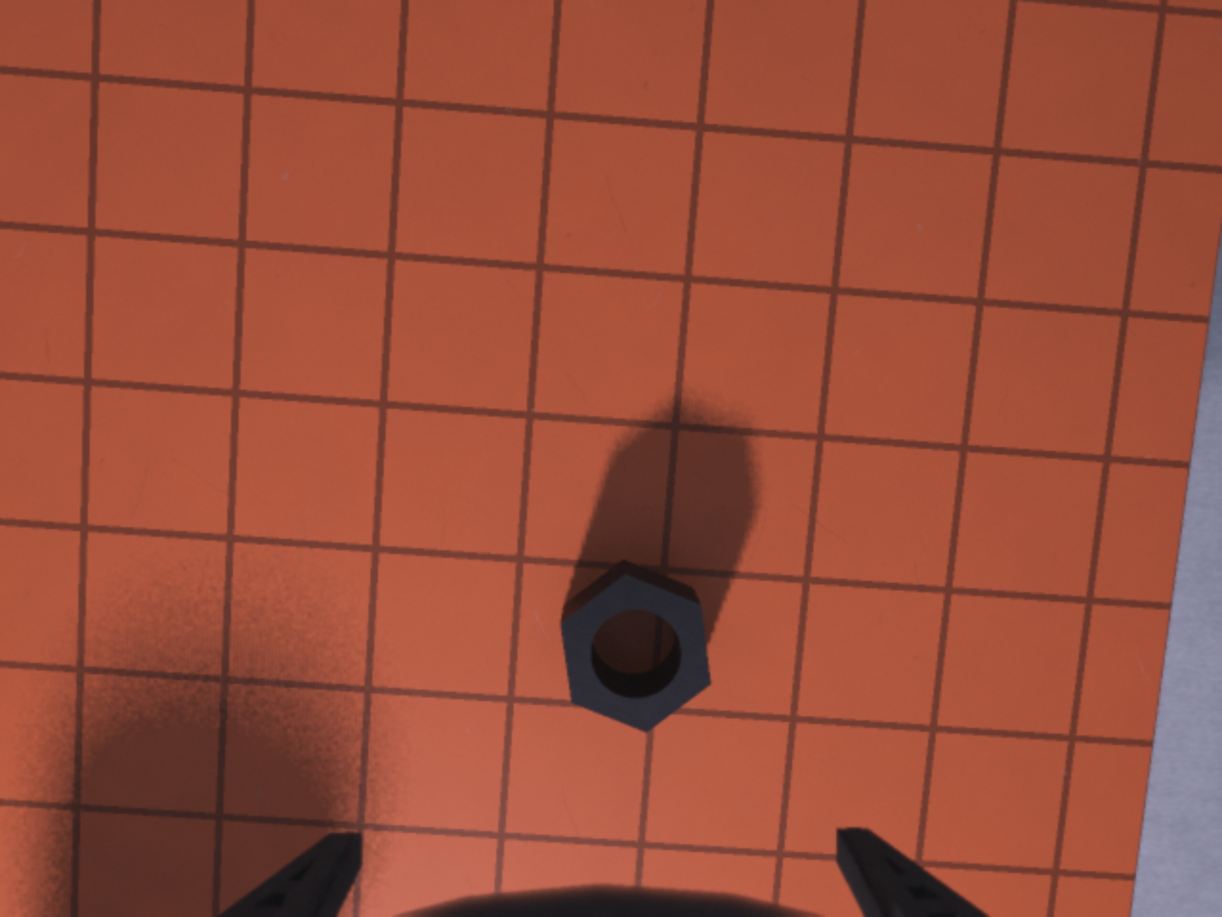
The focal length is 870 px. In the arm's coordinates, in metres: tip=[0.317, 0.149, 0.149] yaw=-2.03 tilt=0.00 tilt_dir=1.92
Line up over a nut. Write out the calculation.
Nut: pixel (638, 688)
Going straight down, the gripper lands at: (600, 617)
Gap right in the image: about 0.012 m
Gap up in the image: about -0.017 m
Image right, in the arm's axes = (cos(yaw), sin(yaw)) = (cos(-2.03), sin(-2.03)) = (-0.443, -0.896)
Image up, in the arm's axes = (-sin(yaw), cos(yaw)) = (0.896, -0.443)
Move = gap right * image right + gap up * image up = 0.012 * (-0.443, -0.896) + (-0.017) * (0.896, -0.443) = (-0.021, -0.003) m
Target = tip + move = (0.317, 0.149) + (-0.021, -0.003) = (0.296, 0.146) m
Length of the move = sqrt((-0.021)^2 + (-0.003)^2) = 0.021 m
Lined up already (within 0.02 m)? 0.021 >= 0.02, so no
